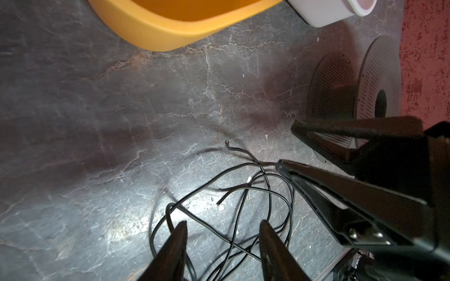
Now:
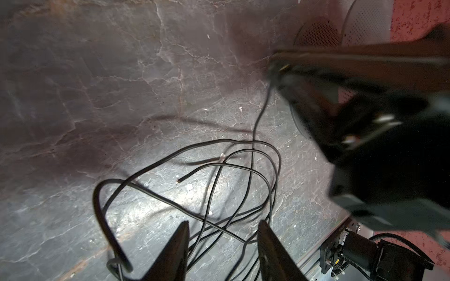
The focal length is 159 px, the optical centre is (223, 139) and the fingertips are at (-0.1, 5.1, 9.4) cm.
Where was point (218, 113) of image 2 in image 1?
[248, 141]
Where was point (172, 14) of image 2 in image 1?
[217, 60]
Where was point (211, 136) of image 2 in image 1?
[241, 161]
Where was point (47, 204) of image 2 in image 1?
[112, 222]
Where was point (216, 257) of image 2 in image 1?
[239, 275]
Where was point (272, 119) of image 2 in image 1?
[292, 145]
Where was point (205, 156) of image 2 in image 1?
[235, 180]
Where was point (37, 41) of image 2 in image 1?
[120, 88]
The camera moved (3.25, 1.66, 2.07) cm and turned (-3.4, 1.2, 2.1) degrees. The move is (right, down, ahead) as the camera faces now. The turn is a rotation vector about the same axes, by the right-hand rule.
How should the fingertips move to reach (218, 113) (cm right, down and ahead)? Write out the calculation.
Same point in image 1: (248, 141)
Lens distortion: small
With the camera's turn undone = (248, 141) rotated by (3.4, -1.2, -2.1) degrees = (245, 131)
Parallax in x = 245 - 218 = 27 px
Pixels from centre = 245 - 223 = 22 px
Depth = (focal length · move right - pixels from centre · move ahead) / parallax = (159 · 3.25 - 22 · 2.07) / 27 = (516.75 - 45.54) / 27 = 471.21 / 27 = 17.5 cm
Right of the camera ≈ -0.5 cm
Down from the camera ≈ -2.6 cm
Offset = (right, down, depth) - fingertips = (-0.5, -2.6, 17.5) - (-0.1, 5.1, 9.4) = (-0.4, -7.7, 8.1) cm
Is that point where the fingertips would close? no
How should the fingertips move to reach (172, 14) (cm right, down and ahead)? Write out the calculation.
Same point in image 1: (217, 60)
Lens distortion: small
With the camera's turn undone = (217, 60) rotated by (3.4, -1.2, -2.1) degrees = (210, 48)
Parallax in x = 210 - 172 = 38 px
Pixels from centre = 210 - 223 = -13 px
Depth = (focal length · move right - pixels from centre · move ahead) / parallax = (159 · 3.25 - (-13) · 2.07) / 38 = (516.75 - (-26.91)) / 38 = 543.66 / 38 = 14.3 cm
Right of the camera ≈ -4.6 cm
Down from the camera ≈ -10.6 cm
Offset = (right, down, depth) - fingertips = (-4.6, -10.6, 14.3) - (-0.1, 5.1, 9.4) = (-4.5, -15.7, 4.9) cm
Is that point where the fingertips would close? no
